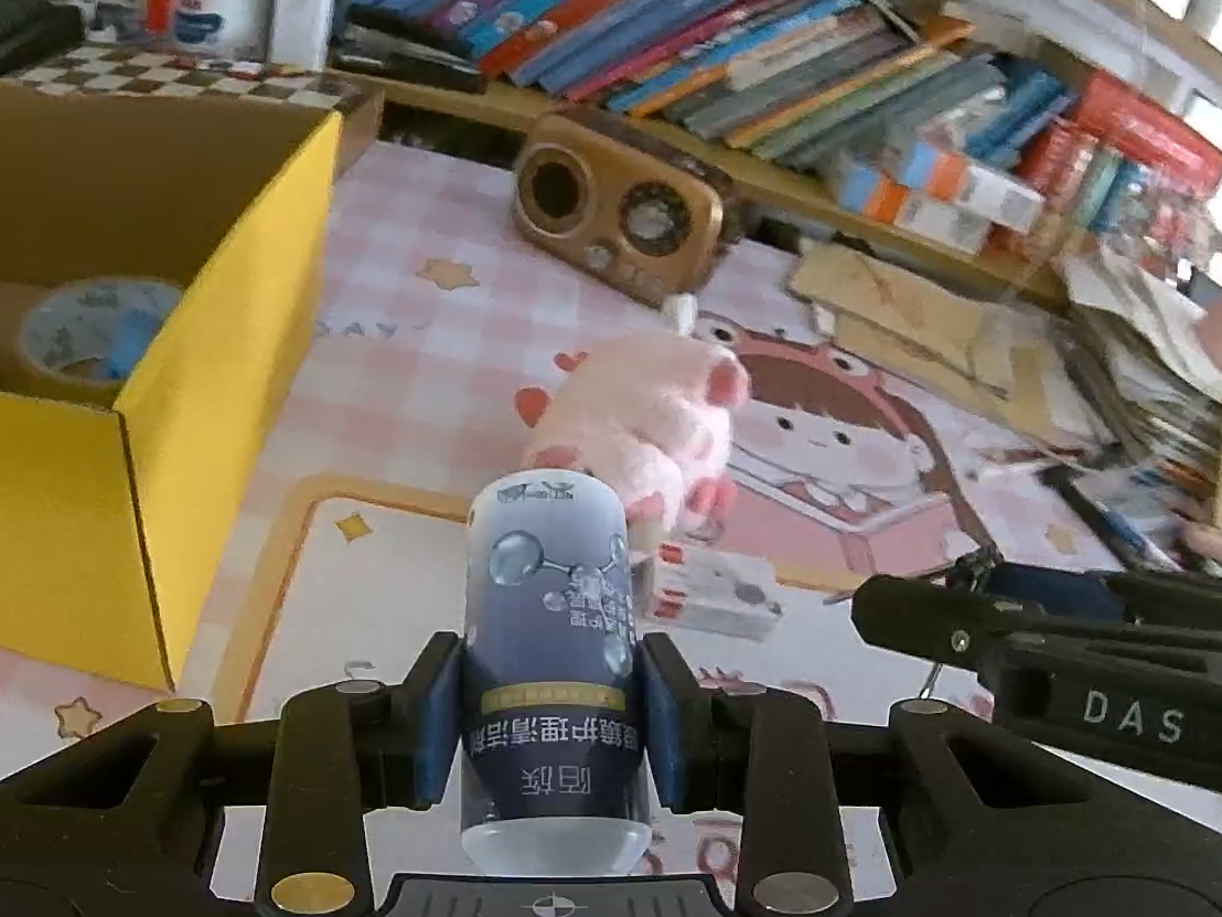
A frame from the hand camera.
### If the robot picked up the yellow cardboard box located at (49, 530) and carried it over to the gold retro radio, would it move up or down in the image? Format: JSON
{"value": "up"}

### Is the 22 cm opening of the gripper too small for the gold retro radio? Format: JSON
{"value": false}

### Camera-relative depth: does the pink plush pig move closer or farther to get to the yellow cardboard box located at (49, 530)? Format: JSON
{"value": "closer"}

